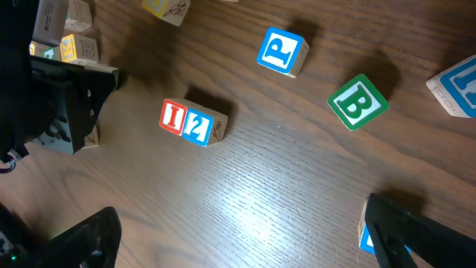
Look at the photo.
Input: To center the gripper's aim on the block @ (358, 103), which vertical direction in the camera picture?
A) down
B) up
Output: B) up
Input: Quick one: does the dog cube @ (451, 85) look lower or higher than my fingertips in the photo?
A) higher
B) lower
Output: A) higher
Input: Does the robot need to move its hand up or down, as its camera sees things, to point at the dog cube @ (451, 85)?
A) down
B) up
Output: B) up
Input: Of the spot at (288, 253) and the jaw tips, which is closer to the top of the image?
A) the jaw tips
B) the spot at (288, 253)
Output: A) the jaw tips
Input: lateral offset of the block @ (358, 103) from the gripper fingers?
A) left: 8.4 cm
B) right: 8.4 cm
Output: B) right: 8.4 cm
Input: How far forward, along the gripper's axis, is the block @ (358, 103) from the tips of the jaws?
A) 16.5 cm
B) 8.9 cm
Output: B) 8.9 cm
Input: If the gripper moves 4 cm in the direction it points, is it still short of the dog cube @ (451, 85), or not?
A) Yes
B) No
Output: A) Yes
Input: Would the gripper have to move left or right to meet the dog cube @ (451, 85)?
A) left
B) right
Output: B) right
